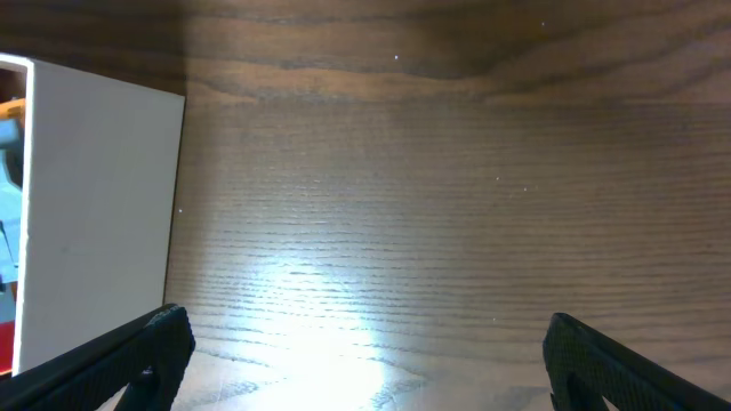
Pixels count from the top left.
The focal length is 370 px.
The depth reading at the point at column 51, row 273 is 6.4 in.
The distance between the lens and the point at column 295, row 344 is 9.8 in.
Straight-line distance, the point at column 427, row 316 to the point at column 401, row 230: 2.3 in.
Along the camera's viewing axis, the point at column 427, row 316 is 9.4 in out.
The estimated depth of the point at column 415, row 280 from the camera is 9.3 in.
